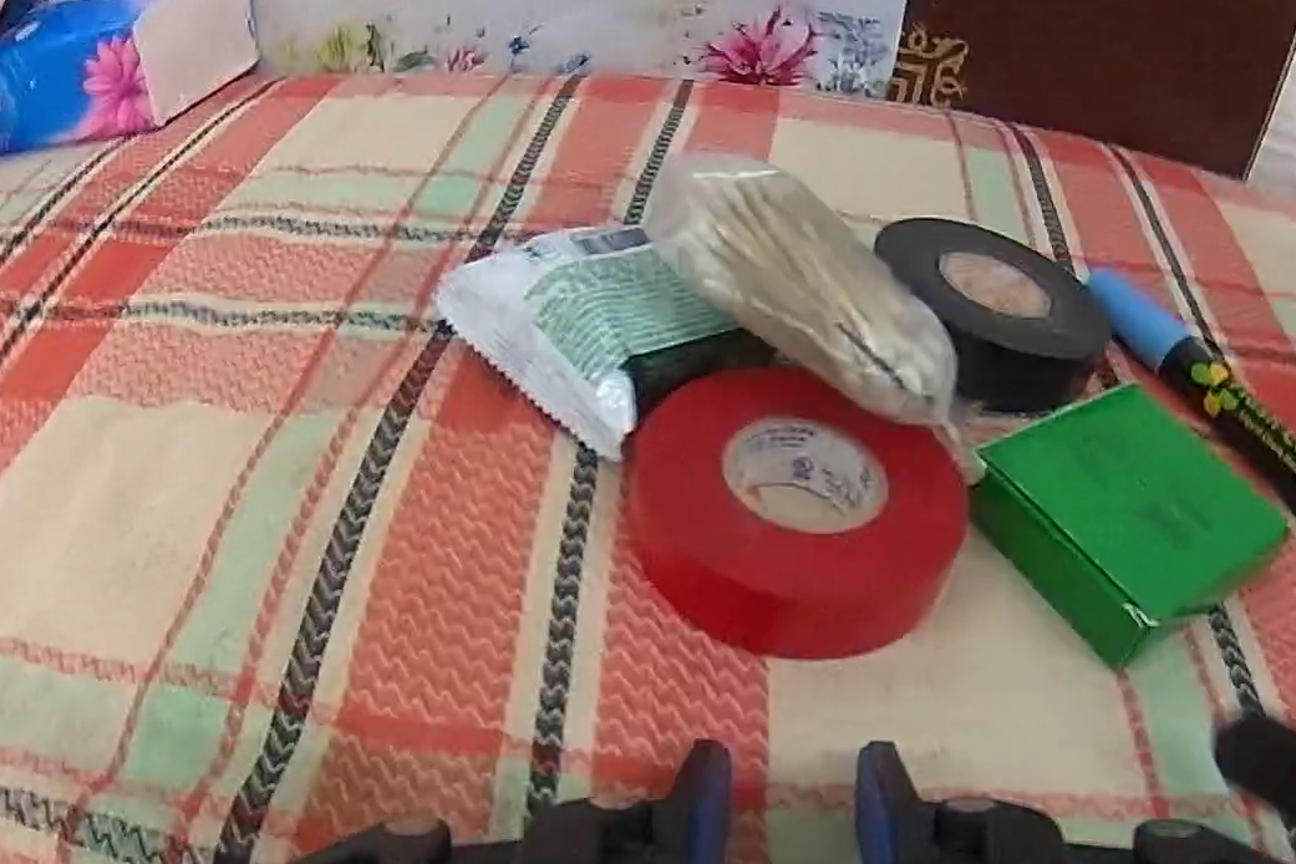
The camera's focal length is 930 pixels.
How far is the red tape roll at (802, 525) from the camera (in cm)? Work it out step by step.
True size ~ 7.0 cm
Edges: (634, 444), (939, 591)
Size in pixels = sqrt((939 - 634)**2 + (591 - 444)**2) = 339 px
Depth = focal length * true size / size in pixels = 930 * 7.0 / 339 = 19.2 cm
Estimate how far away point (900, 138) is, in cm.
36.0
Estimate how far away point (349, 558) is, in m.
0.180
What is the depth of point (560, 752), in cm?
16.0
